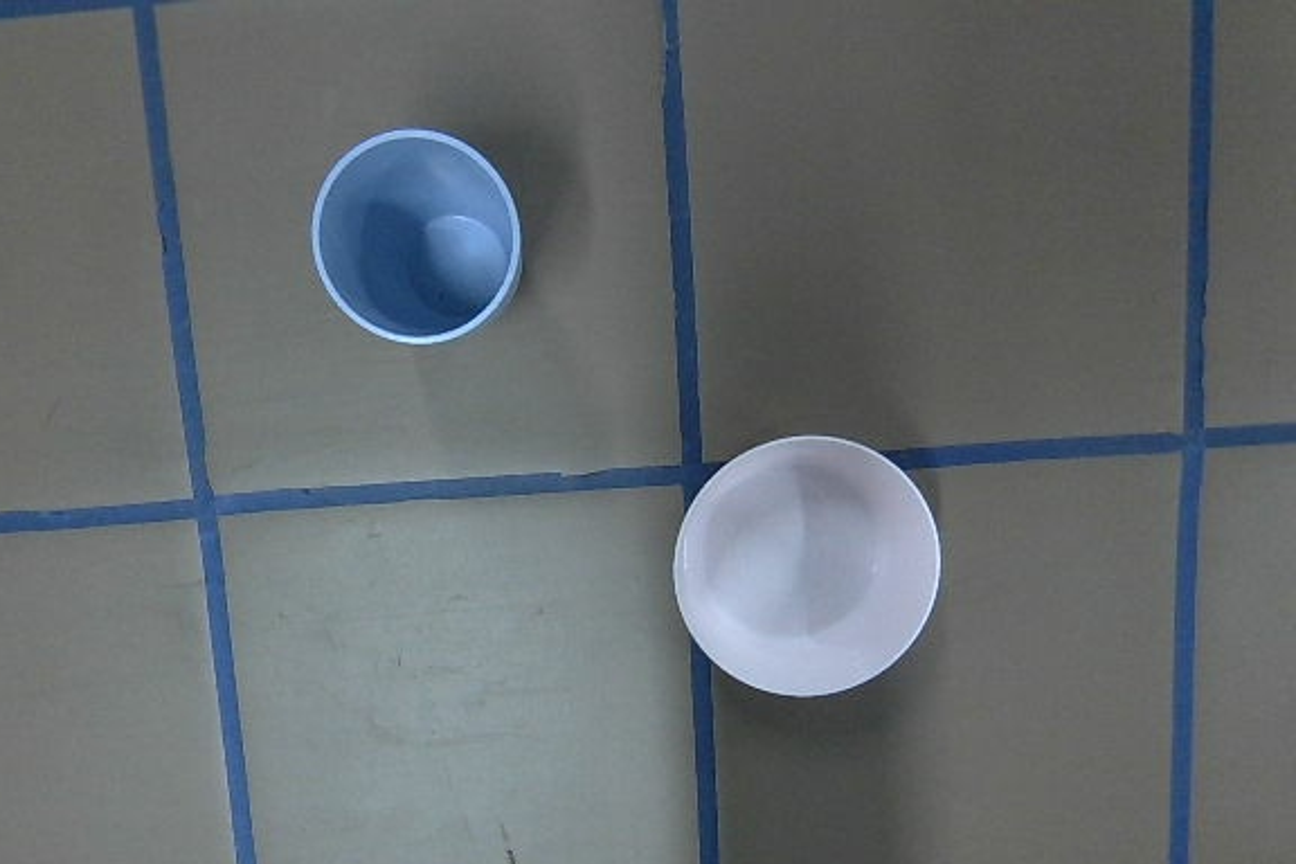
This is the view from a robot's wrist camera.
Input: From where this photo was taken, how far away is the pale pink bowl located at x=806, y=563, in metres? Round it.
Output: 0.48
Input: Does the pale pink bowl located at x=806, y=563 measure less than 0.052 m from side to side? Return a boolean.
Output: False
